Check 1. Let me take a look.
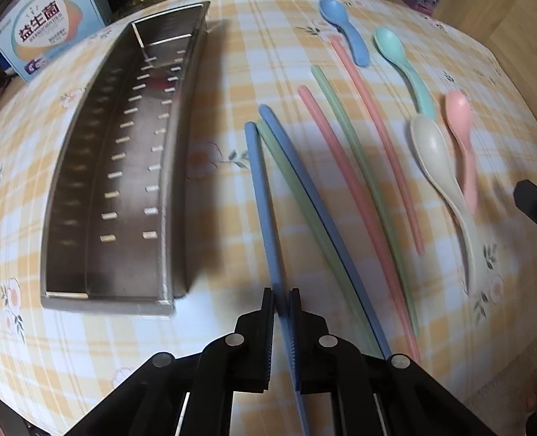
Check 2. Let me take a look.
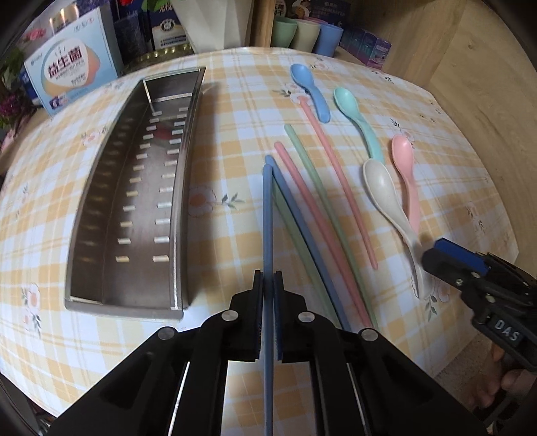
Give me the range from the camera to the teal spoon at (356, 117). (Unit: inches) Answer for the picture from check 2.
From where the picture was taken, the teal spoon at (356, 117) is about 8.9 in away.
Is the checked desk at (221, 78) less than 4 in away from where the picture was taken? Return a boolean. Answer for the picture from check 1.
false
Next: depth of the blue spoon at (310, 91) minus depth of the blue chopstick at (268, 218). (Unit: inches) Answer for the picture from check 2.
Along the viewing axis, the blue spoon at (310, 91) lies beyond the blue chopstick at (268, 218) by 2.9 in.
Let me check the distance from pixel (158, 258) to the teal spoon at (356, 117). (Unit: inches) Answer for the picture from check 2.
The segment joining pixel (158, 258) and the teal spoon at (356, 117) has a length of 10.7 in.
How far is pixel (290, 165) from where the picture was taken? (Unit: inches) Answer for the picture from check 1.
Measured from the camera, pixel (290, 165) is 6.0 in away.
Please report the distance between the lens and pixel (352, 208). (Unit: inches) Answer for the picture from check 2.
In camera coordinates, pixel (352, 208) has a depth of 7.1 in.
